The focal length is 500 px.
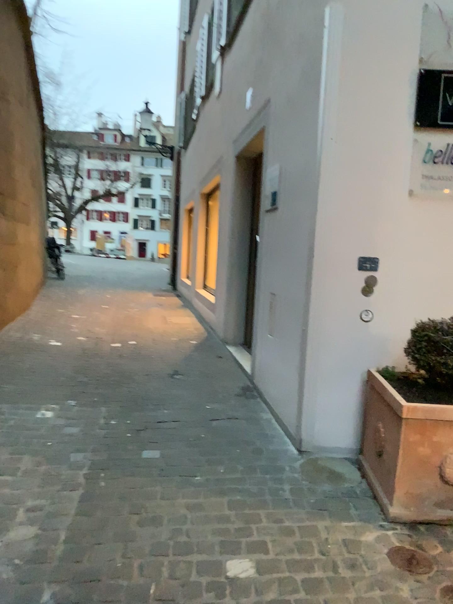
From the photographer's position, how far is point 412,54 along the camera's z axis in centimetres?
267

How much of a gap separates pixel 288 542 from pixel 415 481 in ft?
2.14

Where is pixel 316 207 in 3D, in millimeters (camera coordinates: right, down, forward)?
(493, -478, 2717)

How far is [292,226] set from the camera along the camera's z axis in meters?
3.06

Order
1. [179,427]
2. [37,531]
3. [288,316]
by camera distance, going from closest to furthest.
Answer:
[37,531] → [288,316] → [179,427]

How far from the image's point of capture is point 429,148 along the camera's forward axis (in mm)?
2740

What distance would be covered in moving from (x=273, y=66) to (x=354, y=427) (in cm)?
288

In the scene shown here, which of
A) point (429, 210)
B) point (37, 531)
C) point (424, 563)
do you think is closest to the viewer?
point (424, 563)

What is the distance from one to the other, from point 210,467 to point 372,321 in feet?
3.96

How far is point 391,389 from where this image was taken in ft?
7.77

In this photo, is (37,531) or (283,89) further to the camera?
(283,89)

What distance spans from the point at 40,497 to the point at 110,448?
0.58 metres

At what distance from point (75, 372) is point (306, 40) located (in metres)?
3.12

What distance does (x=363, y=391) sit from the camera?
278 cm

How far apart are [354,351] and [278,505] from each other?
3.13 feet

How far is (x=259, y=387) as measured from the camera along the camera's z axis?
3941 mm

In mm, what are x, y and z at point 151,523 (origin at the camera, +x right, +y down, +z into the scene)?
(-321, 982, 2146)

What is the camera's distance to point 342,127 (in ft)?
8.95

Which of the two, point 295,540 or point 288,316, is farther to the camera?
point 288,316

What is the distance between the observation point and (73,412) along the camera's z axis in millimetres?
3396

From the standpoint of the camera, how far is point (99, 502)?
90.7 inches

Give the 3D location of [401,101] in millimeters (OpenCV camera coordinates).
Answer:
(950, -1049, 2701)

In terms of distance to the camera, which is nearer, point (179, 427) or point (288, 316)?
point (288, 316)
